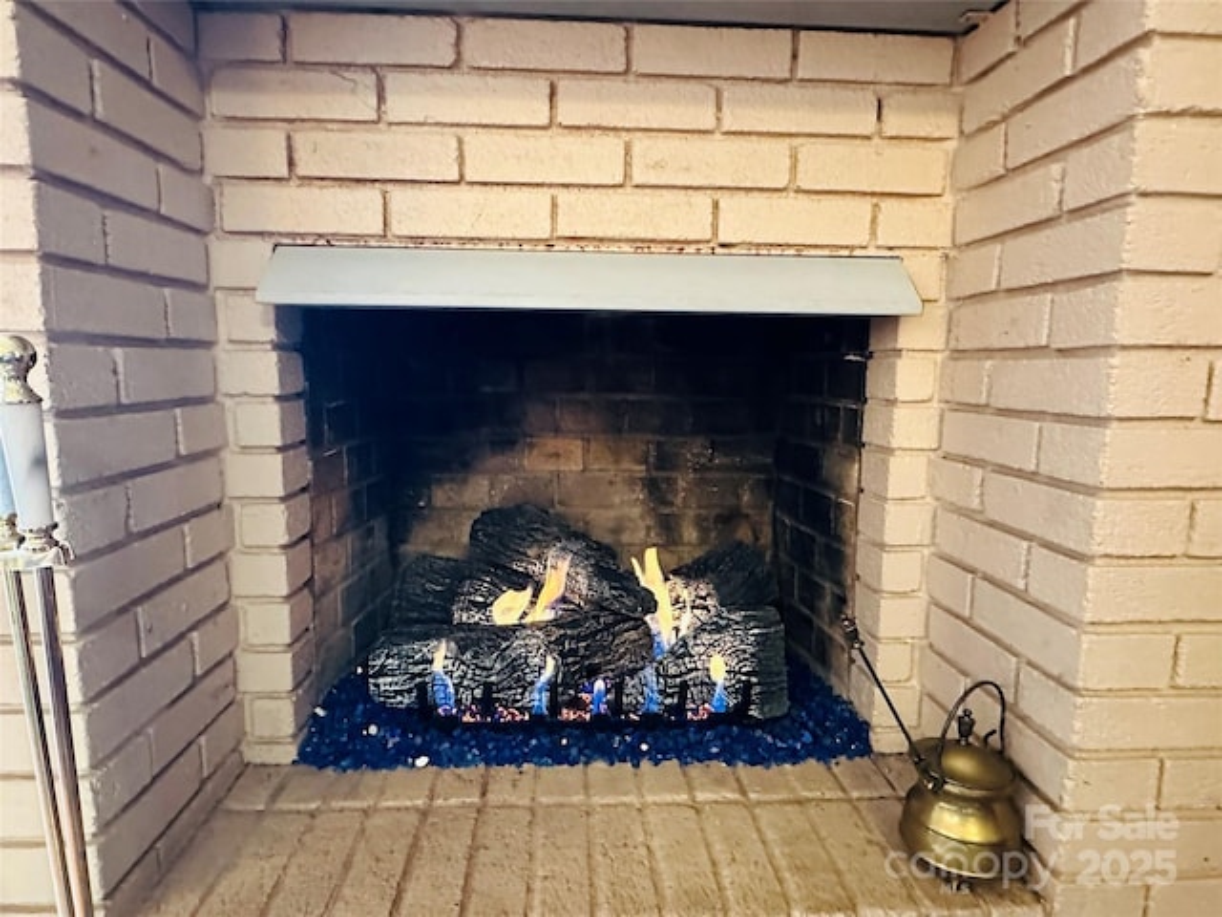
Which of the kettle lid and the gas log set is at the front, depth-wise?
the kettle lid
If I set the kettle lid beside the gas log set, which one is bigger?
the gas log set
